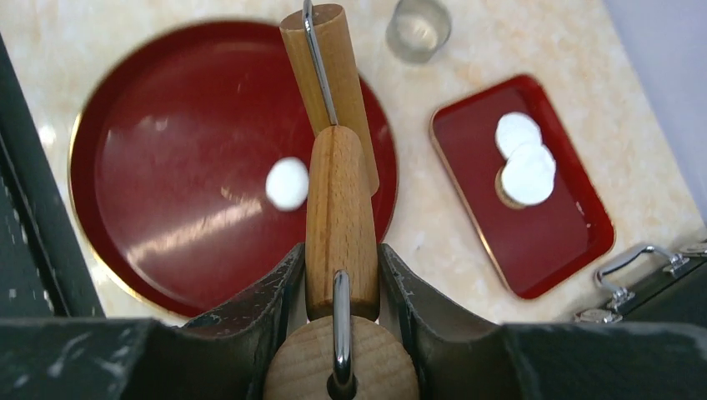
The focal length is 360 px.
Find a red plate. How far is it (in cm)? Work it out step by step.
Pixel: (544, 239)
Endpoints: (477, 93), (569, 276)
Size in pixels = sqrt((569 - 477)^2 + (276 - 93)^2) = 205 px
Real size ≈ 23.9 cm
Distance = focal length * real size / size in pixels = 360 * 23.9 / 205 = 42.0 cm
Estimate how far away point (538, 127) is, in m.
0.45
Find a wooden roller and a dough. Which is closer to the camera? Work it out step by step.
Wooden roller: at (339, 242), depth ≈ 11.7 cm
Dough: at (288, 177), depth ≈ 34.6 cm
Compare the depths: 11.7 < 34.6
Closer to the camera: wooden roller
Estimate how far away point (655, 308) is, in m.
0.38
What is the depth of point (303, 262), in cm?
12.0
